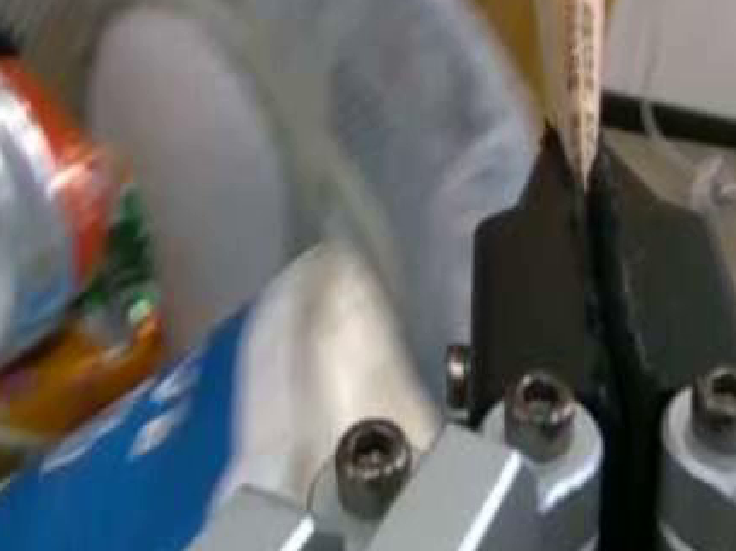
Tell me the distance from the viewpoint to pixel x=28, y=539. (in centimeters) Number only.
18.0
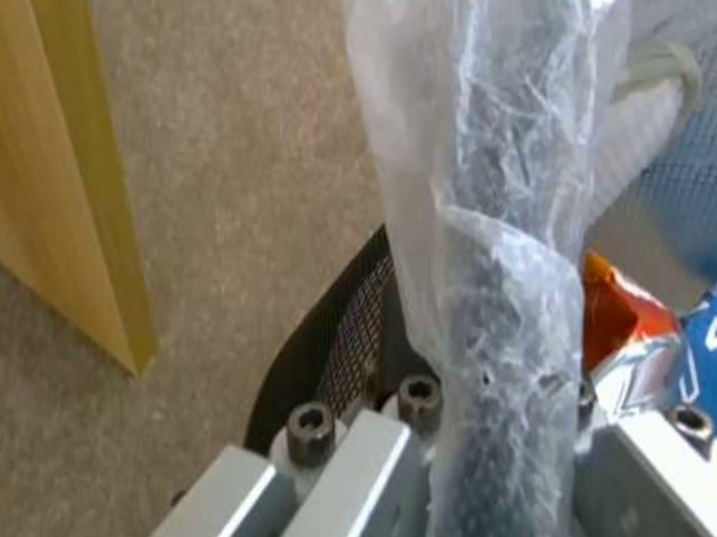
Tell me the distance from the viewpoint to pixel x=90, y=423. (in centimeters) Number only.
42.3
